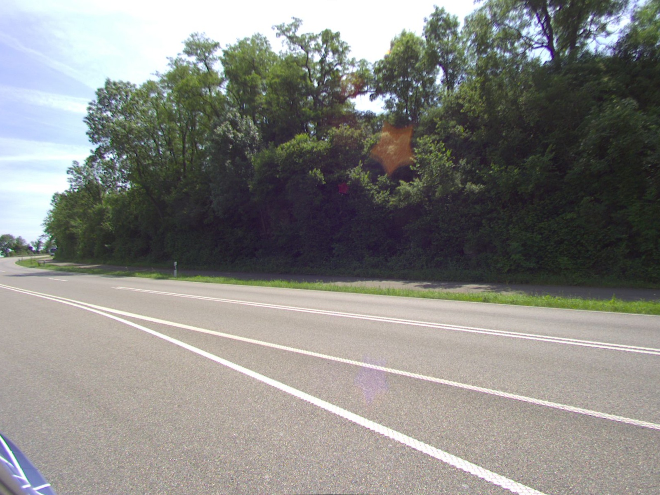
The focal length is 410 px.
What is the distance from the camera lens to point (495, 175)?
60.3ft

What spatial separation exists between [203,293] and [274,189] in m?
13.7

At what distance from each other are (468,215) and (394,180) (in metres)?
6.79

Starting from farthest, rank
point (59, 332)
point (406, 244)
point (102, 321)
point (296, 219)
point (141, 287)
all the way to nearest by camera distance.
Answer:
point (296, 219)
point (406, 244)
point (141, 287)
point (102, 321)
point (59, 332)

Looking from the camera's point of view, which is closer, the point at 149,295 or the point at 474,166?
the point at 149,295

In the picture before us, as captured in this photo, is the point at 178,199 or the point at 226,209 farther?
the point at 178,199

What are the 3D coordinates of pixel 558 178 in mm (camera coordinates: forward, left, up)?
(18090, -10100, 2974)

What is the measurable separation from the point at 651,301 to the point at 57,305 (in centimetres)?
1713

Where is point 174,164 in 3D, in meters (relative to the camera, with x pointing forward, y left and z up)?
(53.36, 20.06, 10.42)

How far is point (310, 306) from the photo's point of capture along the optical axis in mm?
11284

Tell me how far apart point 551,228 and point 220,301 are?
45.7 ft

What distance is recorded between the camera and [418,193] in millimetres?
22570

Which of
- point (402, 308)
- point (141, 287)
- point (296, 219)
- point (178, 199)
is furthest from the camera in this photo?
point (178, 199)

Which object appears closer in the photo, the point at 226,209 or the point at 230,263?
the point at 226,209

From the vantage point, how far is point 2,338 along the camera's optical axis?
7.50m

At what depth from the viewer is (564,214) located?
1724 cm

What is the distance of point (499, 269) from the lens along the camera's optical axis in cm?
1894

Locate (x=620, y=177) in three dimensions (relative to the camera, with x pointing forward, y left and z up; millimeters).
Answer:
(16244, -11555, 2705)

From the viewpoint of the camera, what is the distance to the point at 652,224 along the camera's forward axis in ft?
51.1

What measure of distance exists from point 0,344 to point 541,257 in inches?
715

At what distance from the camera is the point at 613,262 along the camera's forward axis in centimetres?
1604

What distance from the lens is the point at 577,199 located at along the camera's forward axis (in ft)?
57.3

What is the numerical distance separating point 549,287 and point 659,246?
219 inches
